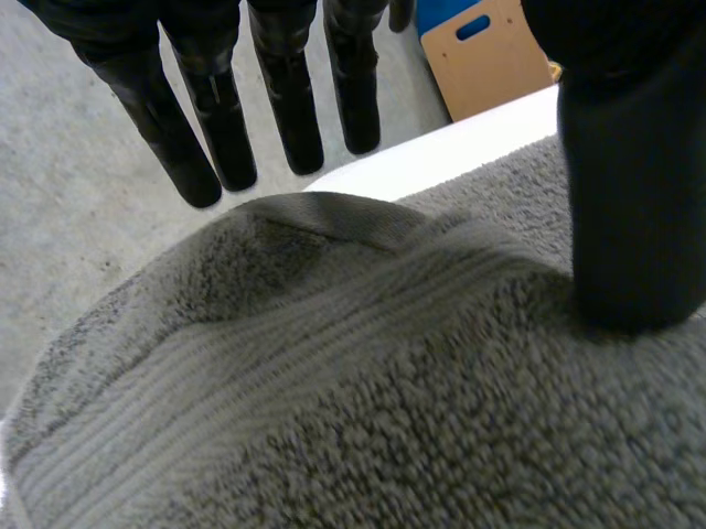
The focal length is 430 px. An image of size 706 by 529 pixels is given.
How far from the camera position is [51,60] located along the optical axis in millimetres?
539

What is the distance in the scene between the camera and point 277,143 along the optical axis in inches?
31.05

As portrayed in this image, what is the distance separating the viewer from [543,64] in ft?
3.367

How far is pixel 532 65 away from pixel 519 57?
0.037 meters

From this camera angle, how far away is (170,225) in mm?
627

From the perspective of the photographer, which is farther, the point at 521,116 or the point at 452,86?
the point at 452,86

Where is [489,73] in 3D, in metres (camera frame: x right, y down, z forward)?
(0.342, -0.495, 1.091)

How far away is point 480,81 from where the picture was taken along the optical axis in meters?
1.110

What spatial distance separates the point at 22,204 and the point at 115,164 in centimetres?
12.2

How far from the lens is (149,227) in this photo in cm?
60.4

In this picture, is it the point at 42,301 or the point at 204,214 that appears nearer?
the point at 42,301

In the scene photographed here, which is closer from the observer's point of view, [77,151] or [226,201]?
[77,151]

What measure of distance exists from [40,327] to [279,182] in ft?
1.409

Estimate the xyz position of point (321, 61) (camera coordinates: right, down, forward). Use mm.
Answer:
(-68, -432, 899)

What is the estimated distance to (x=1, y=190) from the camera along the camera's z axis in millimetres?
488

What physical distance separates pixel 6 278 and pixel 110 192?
0.159 meters

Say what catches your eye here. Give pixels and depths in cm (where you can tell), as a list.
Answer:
- towel (332, 386)
- wooden board (485, 45): 106.5 cm

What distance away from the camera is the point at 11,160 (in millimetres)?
498
